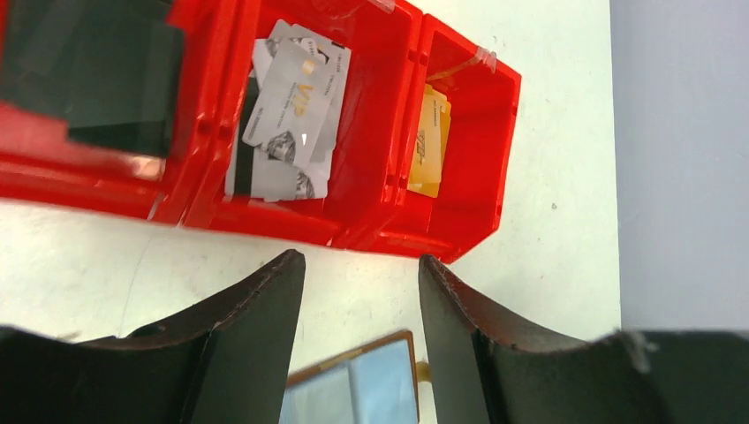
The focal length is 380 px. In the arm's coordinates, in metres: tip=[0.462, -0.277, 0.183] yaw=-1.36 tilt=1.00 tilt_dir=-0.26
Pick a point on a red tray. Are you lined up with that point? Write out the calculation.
Red tray: pixel (265, 219)
Going straight down, the gripper lands at: (256, 235)
Offset right in the picture ≈ 0.003 m
Offset up in the picture ≈ 0.011 m
Picture right, in the arm's axes = (cos(yaw), sin(yaw)) = (cos(-1.36), sin(-1.36)) = (0.209, -0.978)
Picture up, in the arm's axes = (-sin(yaw), cos(yaw)) = (0.978, 0.209)
Move = offset right × picture right + offset up × picture up = 0.003 × (0.209, -0.978) + 0.011 × (0.978, 0.209) = (0.011, -0.001) m
New position = tip + move = (0.462, -0.277) + (0.011, -0.001) = (0.473, -0.278) m
Length of the move = √(0.011² + (-0.001)²) = 0.011 m
Lined up (within 0.02 m)? 0.011 < 0.02, so yes
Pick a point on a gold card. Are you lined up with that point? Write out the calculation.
Gold card: pixel (430, 141)
Going straight down, the gripper lands at: (256, 235)
Offset right in the picture ≈ 0.174 m
Offset up in the picture ≈ 0.079 m
Picture right, in the arm's axes = (cos(yaw), sin(yaw)) = (cos(-1.36), sin(-1.36)) = (0.209, -0.978)
Picture up, in the arm's axes = (-sin(yaw), cos(yaw)) = (0.978, 0.209)
Move = offset right × picture right + offset up × picture up = 0.174 × (0.209, -0.978) + 0.079 × (0.978, 0.209) = (0.114, -0.154) m
New position = tip + move = (0.462, -0.277) + (0.114, -0.154) = (0.576, -0.431) m
Length of the move = √(0.114² + (-0.154)²) = 0.192 m
Lined up (within 0.02 m)? 0.192 ≥ 0.02, so no
